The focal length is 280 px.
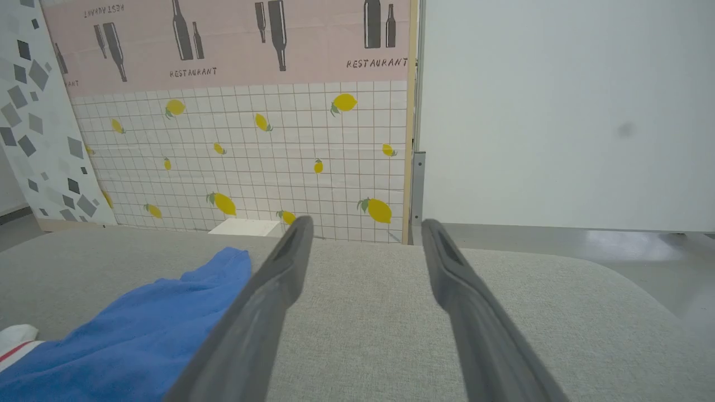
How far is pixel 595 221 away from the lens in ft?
3.30

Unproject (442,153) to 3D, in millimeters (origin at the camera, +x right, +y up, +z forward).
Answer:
(313, 167, 1004)

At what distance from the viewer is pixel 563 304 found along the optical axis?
30.6 centimetres

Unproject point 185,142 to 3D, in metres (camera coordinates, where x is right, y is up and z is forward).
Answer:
(-0.611, 0.206, 0.973)

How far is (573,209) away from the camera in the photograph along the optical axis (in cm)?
100.3

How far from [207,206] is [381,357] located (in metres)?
1.02

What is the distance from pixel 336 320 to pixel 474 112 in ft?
2.89

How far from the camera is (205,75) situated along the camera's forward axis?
0.87m

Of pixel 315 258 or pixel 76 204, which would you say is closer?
pixel 315 258

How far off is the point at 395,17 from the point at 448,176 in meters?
0.56

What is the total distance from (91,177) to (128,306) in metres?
1.23

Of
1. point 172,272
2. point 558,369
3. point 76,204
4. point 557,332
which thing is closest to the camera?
point 558,369

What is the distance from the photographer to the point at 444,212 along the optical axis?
1.09 m

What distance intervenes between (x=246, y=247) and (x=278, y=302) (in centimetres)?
40.8

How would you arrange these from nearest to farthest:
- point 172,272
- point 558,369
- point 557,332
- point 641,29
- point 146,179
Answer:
point 558,369 → point 557,332 → point 172,272 → point 641,29 → point 146,179

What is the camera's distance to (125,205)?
3.738 ft

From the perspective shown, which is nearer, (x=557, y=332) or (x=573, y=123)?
(x=557, y=332)

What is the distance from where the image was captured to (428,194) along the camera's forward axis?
1.07 metres

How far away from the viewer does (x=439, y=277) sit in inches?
3.29

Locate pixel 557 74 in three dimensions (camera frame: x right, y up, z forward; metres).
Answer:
(0.635, 0.397, 0.854)

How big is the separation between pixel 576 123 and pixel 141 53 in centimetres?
145.3

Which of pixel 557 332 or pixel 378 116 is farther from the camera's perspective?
pixel 378 116

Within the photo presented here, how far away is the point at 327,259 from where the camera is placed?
409 millimetres
